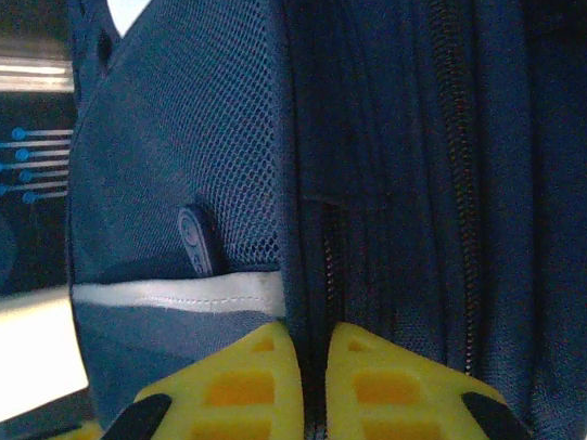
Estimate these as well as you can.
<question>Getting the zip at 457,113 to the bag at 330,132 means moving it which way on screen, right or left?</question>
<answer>left</answer>
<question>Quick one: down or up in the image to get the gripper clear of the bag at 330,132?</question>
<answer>down</answer>
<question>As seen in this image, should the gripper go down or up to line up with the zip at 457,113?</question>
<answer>up</answer>
